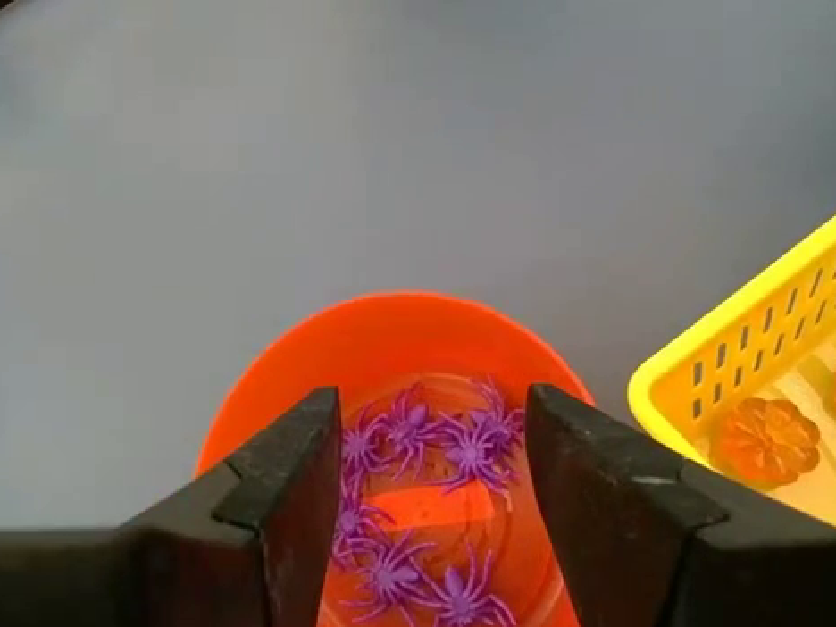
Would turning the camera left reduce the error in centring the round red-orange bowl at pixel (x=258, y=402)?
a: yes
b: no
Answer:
a
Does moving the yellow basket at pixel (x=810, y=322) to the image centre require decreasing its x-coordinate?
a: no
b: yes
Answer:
b
